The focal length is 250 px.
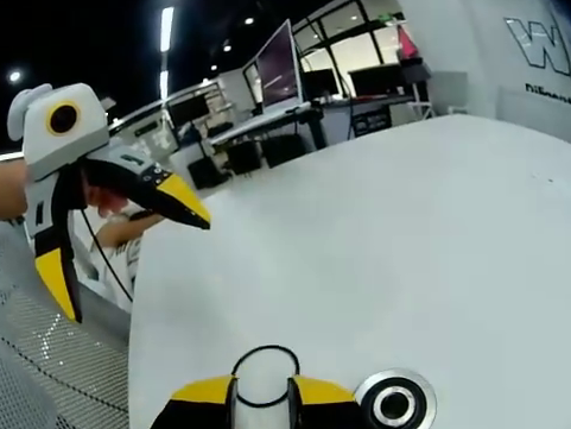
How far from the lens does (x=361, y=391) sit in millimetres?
91

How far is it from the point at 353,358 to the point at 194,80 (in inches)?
190.09

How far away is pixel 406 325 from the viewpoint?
0.14 metres

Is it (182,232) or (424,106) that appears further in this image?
(424,106)

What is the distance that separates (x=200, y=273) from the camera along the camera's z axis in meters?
0.25

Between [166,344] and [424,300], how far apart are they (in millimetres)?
202

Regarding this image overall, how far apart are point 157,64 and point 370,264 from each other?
417.0cm

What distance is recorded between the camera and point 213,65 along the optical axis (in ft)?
12.34

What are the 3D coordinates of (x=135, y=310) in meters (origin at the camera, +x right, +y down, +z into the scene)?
(-0.160, 0.099, 0.220)

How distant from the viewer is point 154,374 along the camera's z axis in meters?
0.14

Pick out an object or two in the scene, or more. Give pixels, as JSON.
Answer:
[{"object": "ring", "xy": [266, 374]}]

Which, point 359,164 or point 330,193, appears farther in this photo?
point 359,164

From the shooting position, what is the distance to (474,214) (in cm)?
21.4

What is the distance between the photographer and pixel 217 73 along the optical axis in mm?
3930

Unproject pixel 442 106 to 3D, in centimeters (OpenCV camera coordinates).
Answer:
(140.0, -101.4, 178.2)

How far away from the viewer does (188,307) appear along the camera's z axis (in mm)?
206

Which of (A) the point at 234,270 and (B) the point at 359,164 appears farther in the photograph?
(B) the point at 359,164

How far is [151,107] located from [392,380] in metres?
4.72
